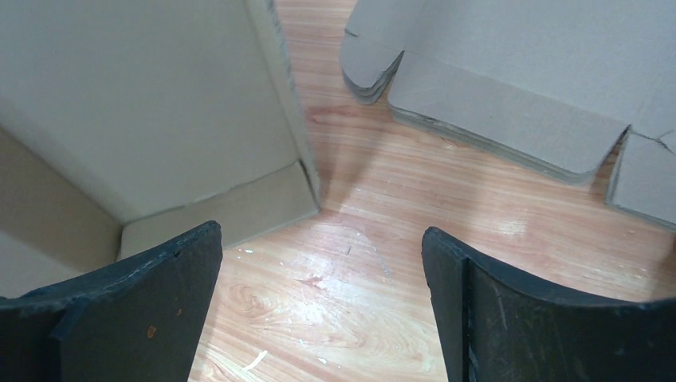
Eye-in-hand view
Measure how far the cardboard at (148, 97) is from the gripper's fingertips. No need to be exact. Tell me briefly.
The separation between the fingertips and the cardboard at (148, 97) measures 7 in.
